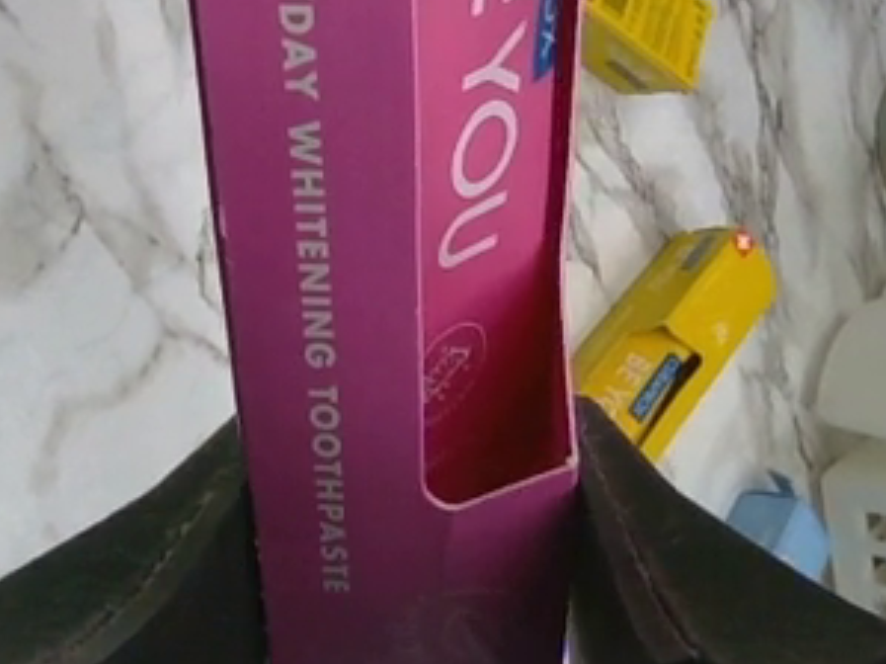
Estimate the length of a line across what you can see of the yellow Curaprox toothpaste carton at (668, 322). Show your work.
Real size ≈ 4.7 cm
Edge pixels: (626, 292), (724, 363)
Size in the image = sqrt((724 - 626)^2 + (363 - 292)^2) = 121 px
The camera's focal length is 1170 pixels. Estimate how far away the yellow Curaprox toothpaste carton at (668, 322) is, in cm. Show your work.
Depth = focal length * real size / size in the image = 1170 * 4.7 / 121 = 45.4 cm
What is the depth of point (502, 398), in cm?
11.8
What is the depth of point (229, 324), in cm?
10.2
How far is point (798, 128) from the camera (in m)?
0.56
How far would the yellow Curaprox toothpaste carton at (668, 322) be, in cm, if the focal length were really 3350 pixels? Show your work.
Depth = focal length * real size / size in the image = 3350 * 4.7 / 121 = 130.1 cm
